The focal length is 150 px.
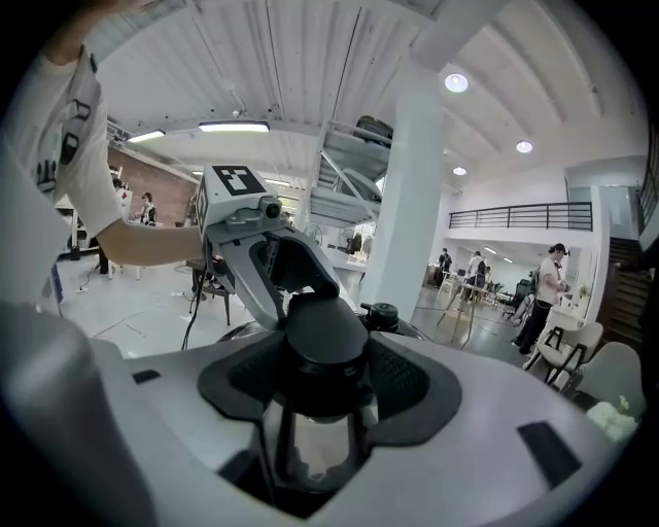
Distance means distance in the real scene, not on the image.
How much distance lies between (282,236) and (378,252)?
698mm

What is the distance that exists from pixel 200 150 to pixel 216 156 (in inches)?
19.32

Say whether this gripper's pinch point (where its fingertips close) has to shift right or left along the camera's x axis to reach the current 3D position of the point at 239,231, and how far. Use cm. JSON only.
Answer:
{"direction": "left", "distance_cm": 8.5}

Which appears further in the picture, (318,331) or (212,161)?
(212,161)

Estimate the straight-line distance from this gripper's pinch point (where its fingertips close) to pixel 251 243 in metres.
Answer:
0.104

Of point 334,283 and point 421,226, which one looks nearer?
point 334,283

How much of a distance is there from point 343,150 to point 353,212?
0.522 m

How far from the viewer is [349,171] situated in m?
0.979

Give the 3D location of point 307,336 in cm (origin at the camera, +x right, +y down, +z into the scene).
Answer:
(-1.3, 4.6, 8.5)

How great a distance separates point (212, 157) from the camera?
3.331 metres

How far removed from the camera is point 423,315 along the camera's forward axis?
2333 mm

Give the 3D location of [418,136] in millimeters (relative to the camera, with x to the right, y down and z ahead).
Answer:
(479, -649, 635)

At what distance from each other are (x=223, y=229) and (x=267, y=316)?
102 millimetres

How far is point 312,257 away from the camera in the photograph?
0.172m

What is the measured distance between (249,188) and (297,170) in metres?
4.357

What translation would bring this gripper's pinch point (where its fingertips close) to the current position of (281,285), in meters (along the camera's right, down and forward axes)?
(-0.058, -0.015, 0.100)

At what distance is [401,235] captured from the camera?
2.289 feet

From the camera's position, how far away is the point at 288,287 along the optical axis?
7.91 inches

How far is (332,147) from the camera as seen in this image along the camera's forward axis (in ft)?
3.390

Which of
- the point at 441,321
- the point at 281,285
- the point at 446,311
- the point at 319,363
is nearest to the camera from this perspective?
the point at 319,363

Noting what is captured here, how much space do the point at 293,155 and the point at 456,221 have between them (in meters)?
6.612

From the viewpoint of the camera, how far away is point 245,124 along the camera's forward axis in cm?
157.7

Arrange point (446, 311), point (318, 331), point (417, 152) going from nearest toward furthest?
point (318, 331) → point (417, 152) → point (446, 311)

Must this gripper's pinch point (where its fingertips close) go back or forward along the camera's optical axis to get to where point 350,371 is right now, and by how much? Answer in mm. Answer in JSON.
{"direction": "back", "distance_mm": 31}

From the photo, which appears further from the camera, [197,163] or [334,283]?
[197,163]

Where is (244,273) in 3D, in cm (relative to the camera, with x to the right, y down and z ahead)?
(-6.8, 1.2, 11.7)

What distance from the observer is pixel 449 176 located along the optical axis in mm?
4941
